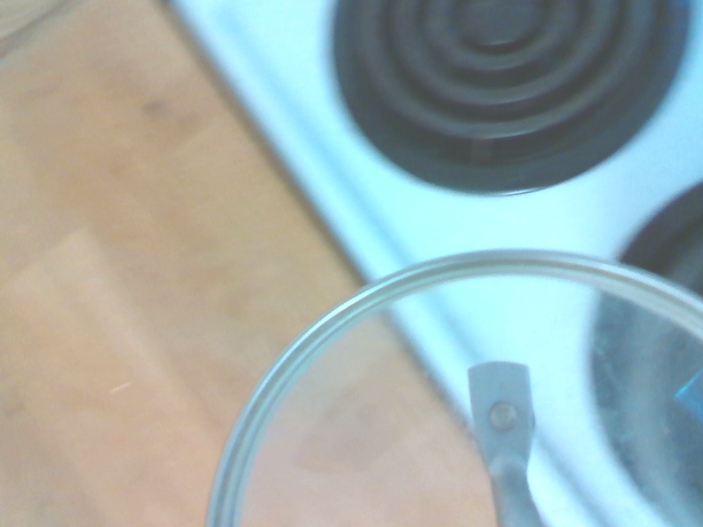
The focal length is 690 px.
Q: Report the depth value at the spot at pixel (111,59). Give it in centimetres. Leave out the unit.
A: 38.1
Q: Report the depth value at the spot at pixel (272,326). Give it in centimetres. Leave out the unit.
A: 34.4
Q: Report the depth value at the spot at pixel (393,45). Give it in centimetres. Leave out the unit.
A: 36.2
Q: Report the depth value at the spot at pixel (503,163). Give it in centimetres. Leave out the unit.
A: 34.8
Q: Report the depth value at the spot at pixel (347,44). Give it in centimetres. Leave out the unit.
A: 37.0
Q: Report the depth value at the spot at pixel (282,46). Give it in centimetres. Leave out the unit.
A: 38.1
Q: Roughly how far is the spot at pixel (503,163) from the spot at pixel (393,45) in the actual scene, in centimetres? Leave out the unit.
A: 8.5
